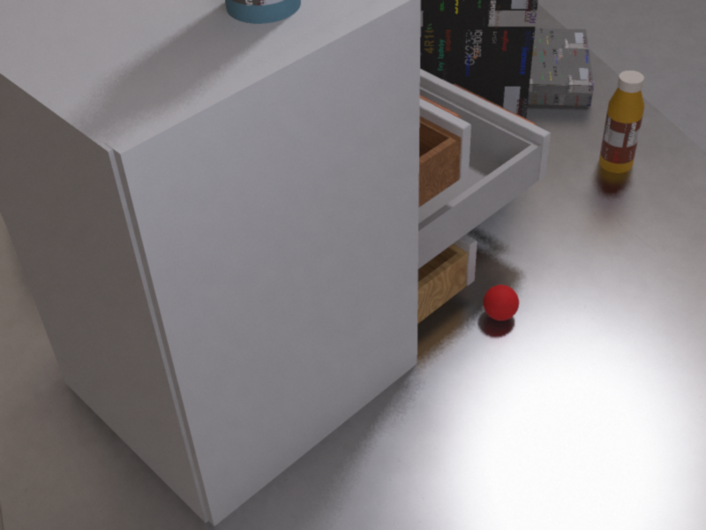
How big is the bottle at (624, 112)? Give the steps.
Actual span: about 13.7 cm
Opposite edges: (614, 172), (632, 71)
Span in pixels = sqrt((632 - 614)^2 + (172 - 71)^2) = 103 px
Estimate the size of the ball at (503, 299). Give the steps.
Actual span: about 3.8 cm
Opposite edges: (488, 315), (513, 290)
Span in pixels = sqrt((513 - 488)^2 + (315 - 290)^2) = 35 px
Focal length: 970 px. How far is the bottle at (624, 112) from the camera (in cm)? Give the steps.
Depth = focal length * actual span / span in pixels = 970 * 13.7 / 103 = 129.0 cm
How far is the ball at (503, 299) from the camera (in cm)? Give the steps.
Depth = focal length * actual span / span in pixels = 970 * 3.8 / 35 = 105.3 cm
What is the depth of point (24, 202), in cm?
80.8
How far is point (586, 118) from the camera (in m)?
1.359
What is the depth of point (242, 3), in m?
0.715
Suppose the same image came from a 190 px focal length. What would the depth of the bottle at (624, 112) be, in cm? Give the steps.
Depth = focal length * actual span / span in pixels = 190 * 13.7 / 103 = 25.3 cm
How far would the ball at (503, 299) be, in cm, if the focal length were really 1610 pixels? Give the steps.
Depth = focal length * actual span / span in pixels = 1610 * 3.8 / 35 = 174.8 cm
